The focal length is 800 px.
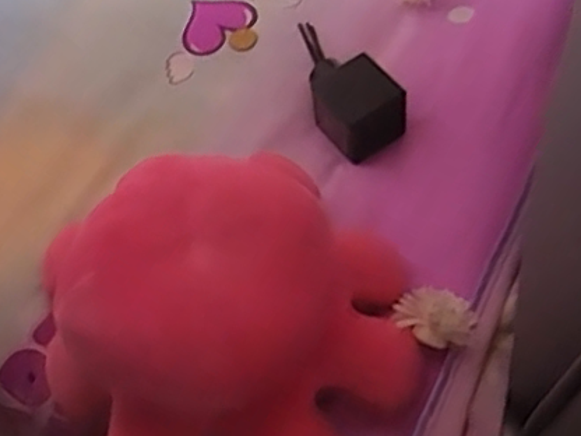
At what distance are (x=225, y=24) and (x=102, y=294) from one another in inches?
11.33

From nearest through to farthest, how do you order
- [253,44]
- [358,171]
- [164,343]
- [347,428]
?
[164,343], [347,428], [358,171], [253,44]

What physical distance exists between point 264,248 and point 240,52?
260 mm

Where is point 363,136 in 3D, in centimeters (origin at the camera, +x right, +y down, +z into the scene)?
(4.7, -5.3, 51.2)

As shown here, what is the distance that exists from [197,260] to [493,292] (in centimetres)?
17.5

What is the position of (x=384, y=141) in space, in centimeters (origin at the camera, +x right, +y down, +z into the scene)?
(6.1, -5.0, 51.6)

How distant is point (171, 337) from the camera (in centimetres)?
34.4

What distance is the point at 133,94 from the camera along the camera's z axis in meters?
0.553

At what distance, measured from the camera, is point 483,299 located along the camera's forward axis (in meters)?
0.431

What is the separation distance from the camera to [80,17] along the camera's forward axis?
1.972ft

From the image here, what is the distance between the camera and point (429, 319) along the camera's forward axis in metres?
0.404

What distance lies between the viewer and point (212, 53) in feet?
1.881

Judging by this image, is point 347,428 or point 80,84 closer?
point 347,428

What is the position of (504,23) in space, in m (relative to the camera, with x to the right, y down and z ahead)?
(0.160, -0.145, 0.588)

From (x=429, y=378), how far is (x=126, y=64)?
0.314 metres

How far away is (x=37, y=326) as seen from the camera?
0.466m

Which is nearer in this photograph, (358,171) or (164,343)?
(164,343)

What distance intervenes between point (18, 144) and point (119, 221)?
0.191 m

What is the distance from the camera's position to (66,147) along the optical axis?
521 millimetres

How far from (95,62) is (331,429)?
0.320m

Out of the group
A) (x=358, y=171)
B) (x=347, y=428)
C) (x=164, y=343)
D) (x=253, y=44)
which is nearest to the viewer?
(x=164, y=343)

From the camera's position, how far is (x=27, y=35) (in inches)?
23.12
